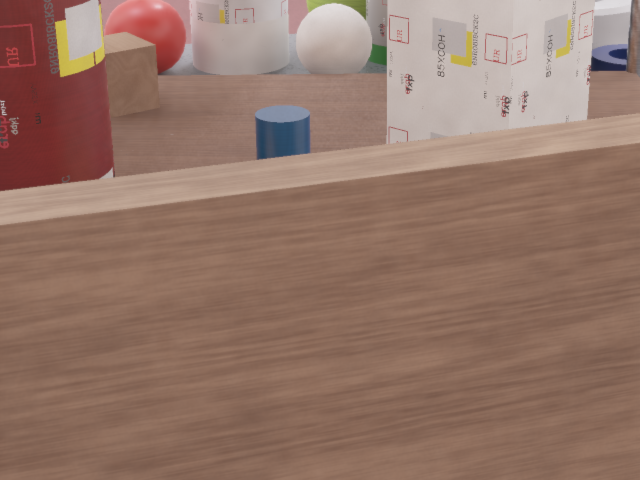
**Question:** In the actual world, pixel x=147, y=435 is how far from the ball at x=333, y=40? Round it.
**Answer:** roughly 26 inches

**Question:** What's the camera's distance to pixel x=115, y=132? Round it.
**Answer:** roughly 32 inches

**Question:** the depth at the ball at x=333, y=40? Round it.
**Answer:** roughly 37 inches

**Question:** Work out how far pixel x=199, y=123 is from the camera's viewpoint. Round it.
**Answer:** roughly 33 inches

**Question:** Report the depth value at pixel x=147, y=435. Round it.
**Answer:** roughly 12 inches

**Question:** Of pixel x=479, y=42 and pixel x=357, y=83, which lies nearer to the camera?
**Answer:** pixel x=479, y=42

**Question:** Let me check the distance from pixel x=306, y=457 to pixel x=357, y=83. Round it.
**Answer:** roughly 24 inches

